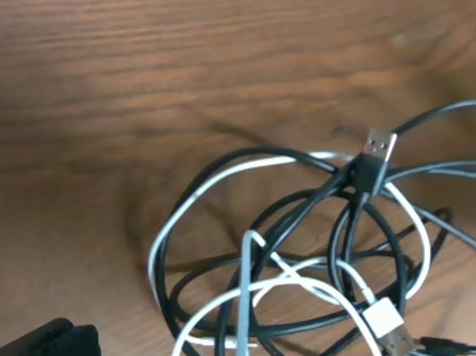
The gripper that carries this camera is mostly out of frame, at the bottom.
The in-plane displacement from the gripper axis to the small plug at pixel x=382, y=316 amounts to 0.05 m to the right and 0.09 m down.
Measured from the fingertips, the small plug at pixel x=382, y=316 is 0.14 m away.
